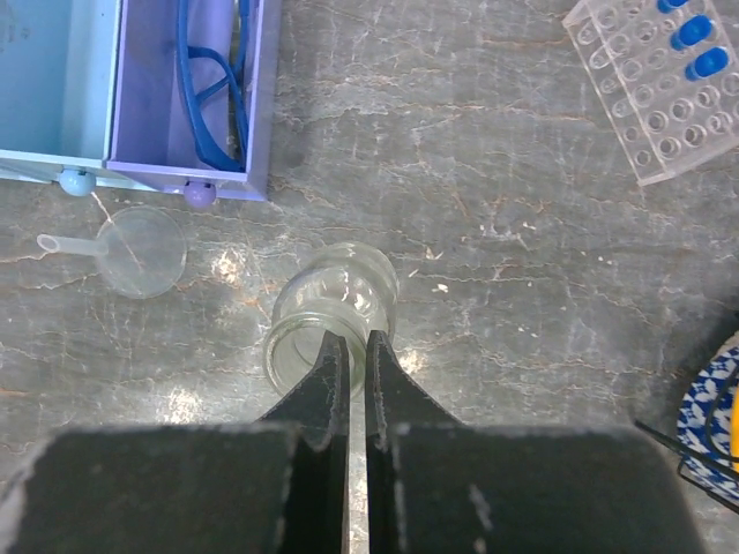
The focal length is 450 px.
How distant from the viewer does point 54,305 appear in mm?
311

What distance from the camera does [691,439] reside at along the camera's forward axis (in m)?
0.286

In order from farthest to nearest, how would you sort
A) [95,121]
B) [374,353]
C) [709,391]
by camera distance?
[95,121], [709,391], [374,353]

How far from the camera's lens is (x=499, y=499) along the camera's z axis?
31 millimetres

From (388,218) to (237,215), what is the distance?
0.347 feet

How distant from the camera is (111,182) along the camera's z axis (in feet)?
1.004

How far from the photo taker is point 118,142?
0.241 metres

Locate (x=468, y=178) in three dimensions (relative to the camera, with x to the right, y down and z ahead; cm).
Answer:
(7.2, -7.1, 32.0)

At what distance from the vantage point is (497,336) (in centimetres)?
32.2

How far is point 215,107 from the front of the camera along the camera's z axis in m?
0.310

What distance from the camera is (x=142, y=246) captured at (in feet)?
1.026

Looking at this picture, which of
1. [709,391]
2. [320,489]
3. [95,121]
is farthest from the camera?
[95,121]

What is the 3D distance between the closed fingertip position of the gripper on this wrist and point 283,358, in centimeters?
2.6

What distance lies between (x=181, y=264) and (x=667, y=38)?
337 mm

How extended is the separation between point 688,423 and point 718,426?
1.9 cm

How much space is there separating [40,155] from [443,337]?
265mm

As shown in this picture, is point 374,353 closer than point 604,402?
Yes

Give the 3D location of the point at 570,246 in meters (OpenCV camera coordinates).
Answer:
(0.146, -0.023, 0.323)

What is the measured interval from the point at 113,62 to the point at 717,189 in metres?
0.405

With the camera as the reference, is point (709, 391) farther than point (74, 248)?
No

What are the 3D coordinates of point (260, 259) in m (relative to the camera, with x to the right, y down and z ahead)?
(-0.075, -0.013, 0.316)

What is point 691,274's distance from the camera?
12.87 inches

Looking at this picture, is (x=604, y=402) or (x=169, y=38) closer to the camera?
(x=169, y=38)

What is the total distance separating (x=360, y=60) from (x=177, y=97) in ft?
0.427

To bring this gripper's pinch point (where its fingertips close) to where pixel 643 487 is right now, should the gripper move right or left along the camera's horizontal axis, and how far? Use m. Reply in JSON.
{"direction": "right", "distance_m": 0.022}

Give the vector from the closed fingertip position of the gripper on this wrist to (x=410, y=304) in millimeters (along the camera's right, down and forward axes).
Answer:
(32, -2, 171)

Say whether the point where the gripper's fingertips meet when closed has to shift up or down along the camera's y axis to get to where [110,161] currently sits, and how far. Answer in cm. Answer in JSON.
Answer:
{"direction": "up", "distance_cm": 8.3}
